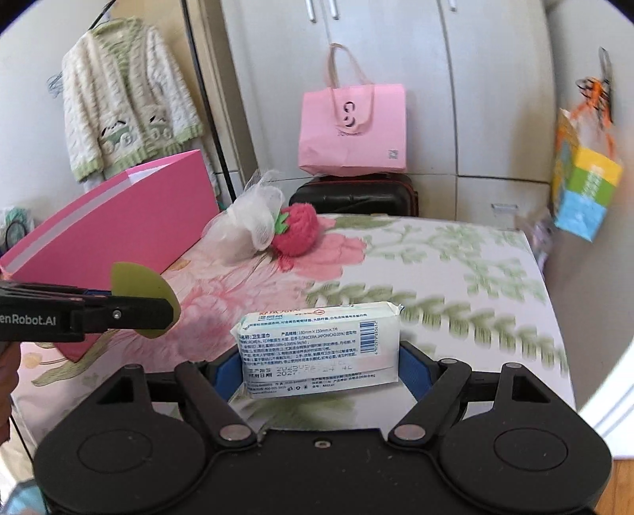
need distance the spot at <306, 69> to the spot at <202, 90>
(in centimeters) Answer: 34 cm
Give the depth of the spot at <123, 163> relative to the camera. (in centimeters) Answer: 81 cm
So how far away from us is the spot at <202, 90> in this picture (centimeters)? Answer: 68 cm
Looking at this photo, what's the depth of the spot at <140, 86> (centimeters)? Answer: 78 cm
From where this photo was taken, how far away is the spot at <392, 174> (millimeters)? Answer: 816 mm
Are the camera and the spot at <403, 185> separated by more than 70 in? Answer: No
